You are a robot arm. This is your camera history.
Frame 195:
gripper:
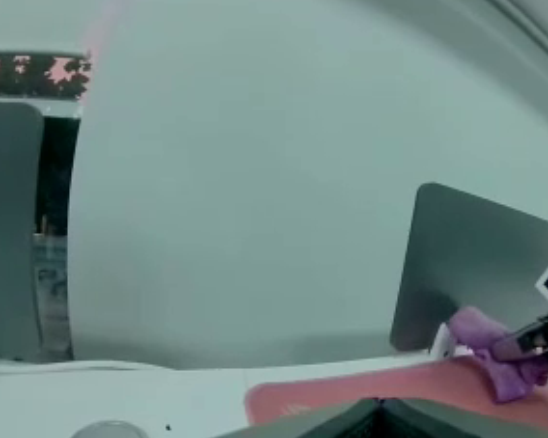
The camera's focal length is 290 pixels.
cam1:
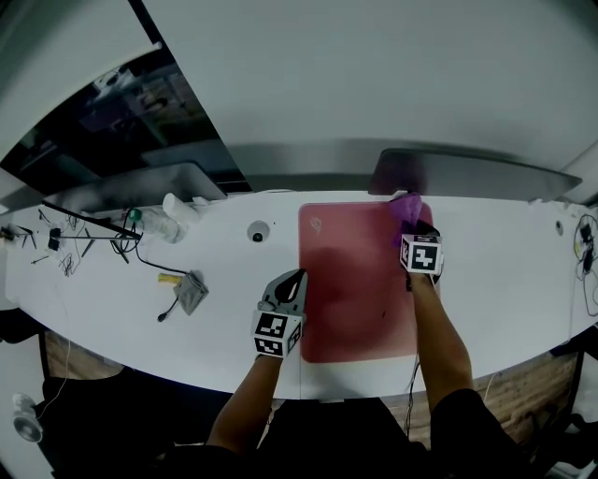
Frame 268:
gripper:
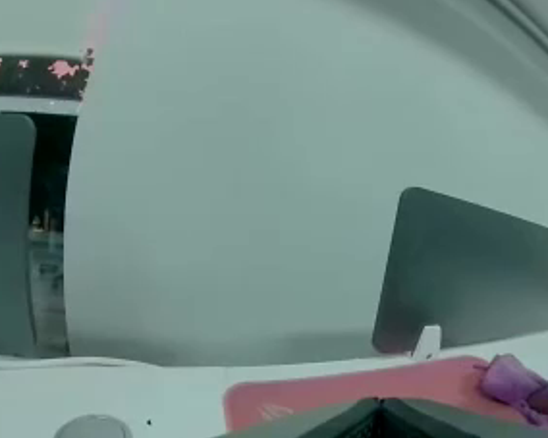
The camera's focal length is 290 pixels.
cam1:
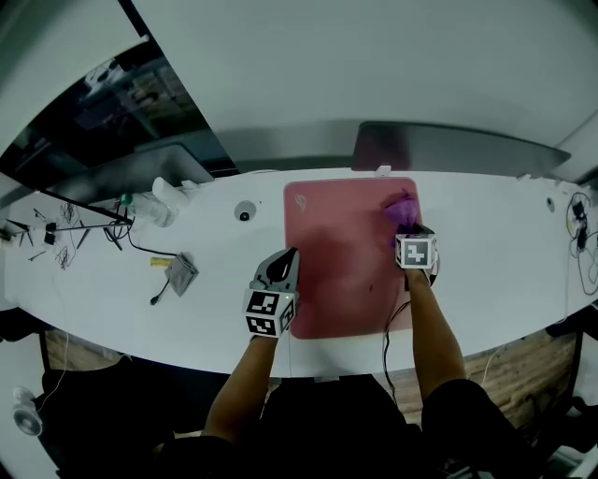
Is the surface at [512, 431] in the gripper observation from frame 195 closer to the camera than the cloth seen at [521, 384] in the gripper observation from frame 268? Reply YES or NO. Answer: YES
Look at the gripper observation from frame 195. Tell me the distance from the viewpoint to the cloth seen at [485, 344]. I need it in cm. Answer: 26.8
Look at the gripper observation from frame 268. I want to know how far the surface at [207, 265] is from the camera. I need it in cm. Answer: 57.2
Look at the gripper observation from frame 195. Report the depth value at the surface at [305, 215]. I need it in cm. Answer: 58.4
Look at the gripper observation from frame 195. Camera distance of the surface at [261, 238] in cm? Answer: 57.0
